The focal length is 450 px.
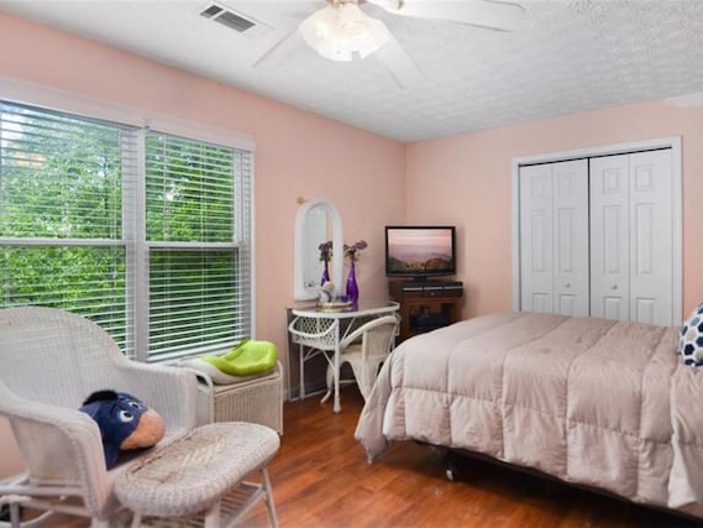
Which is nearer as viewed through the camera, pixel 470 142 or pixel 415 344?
pixel 415 344

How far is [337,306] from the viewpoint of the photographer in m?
3.65

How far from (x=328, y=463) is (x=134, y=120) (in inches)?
92.0

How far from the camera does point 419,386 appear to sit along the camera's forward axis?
2.36 meters

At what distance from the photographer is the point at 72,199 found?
2.47 m

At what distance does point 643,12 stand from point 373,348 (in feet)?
8.36

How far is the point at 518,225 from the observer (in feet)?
14.1

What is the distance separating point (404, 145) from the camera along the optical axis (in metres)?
4.99

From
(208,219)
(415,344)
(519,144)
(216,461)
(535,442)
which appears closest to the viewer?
(216,461)

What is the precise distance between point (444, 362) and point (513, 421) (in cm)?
42

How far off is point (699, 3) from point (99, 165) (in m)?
3.26

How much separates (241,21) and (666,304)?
12.1 feet

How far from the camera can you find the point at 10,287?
7.37 ft

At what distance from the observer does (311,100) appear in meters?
3.56

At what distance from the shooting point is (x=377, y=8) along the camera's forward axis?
220 centimetres

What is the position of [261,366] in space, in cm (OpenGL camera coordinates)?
(-55, -62, -270)

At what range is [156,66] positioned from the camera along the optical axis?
282 cm

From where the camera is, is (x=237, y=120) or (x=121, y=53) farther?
(x=237, y=120)

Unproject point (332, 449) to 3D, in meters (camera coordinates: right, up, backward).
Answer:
(-0.11, -1.14, -2.73)

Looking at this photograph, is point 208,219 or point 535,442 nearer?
point 535,442

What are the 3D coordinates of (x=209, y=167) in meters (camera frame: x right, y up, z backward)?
(-1.01, 0.69, -3.16)

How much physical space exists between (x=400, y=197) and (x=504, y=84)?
190 centimetres

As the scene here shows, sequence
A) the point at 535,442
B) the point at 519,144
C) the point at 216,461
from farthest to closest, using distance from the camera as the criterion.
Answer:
the point at 519,144 → the point at 535,442 → the point at 216,461
